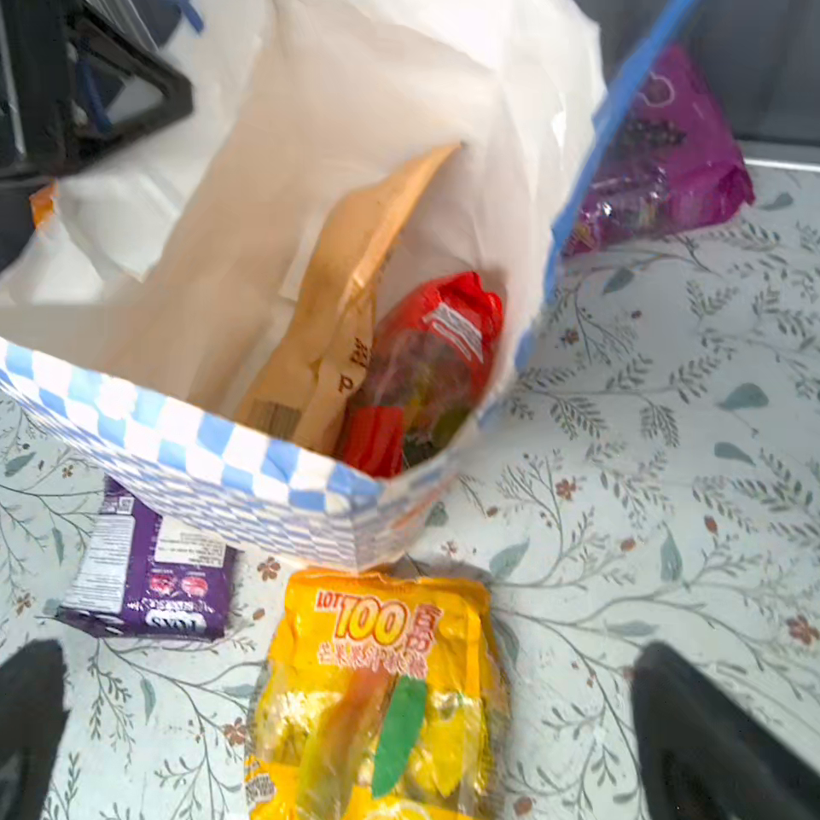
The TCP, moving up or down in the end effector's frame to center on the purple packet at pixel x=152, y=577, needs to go 233 mm down.
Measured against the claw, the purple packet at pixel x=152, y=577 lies left.
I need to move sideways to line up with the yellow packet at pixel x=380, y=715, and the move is 20 mm to the right.
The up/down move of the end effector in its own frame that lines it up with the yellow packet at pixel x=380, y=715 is 216 mm down.
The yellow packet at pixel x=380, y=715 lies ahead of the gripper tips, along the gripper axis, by 129 mm.
